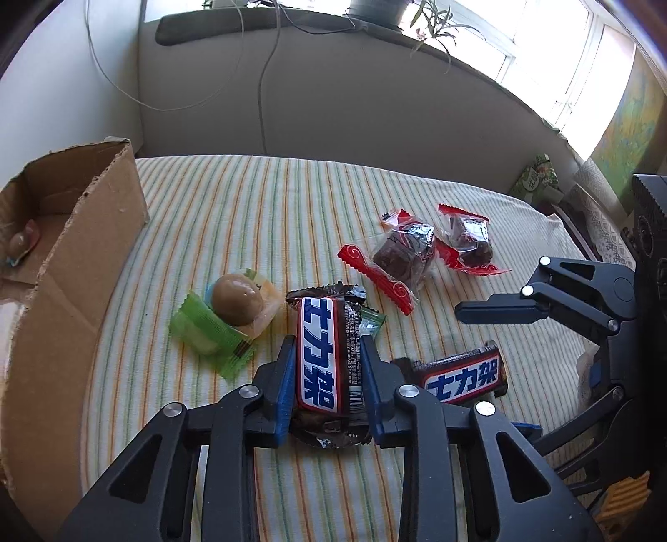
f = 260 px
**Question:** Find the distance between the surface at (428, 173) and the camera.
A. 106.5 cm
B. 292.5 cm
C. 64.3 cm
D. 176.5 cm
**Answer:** C. 64.3 cm

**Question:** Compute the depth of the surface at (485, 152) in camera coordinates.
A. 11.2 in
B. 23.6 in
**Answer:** B. 23.6 in

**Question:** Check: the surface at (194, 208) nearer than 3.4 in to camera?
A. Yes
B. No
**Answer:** B. No

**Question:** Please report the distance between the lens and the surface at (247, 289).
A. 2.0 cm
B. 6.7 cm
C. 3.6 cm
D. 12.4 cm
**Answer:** D. 12.4 cm

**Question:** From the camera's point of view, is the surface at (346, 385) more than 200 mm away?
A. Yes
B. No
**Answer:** B. No

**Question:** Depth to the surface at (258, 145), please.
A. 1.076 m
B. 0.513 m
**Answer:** B. 0.513 m

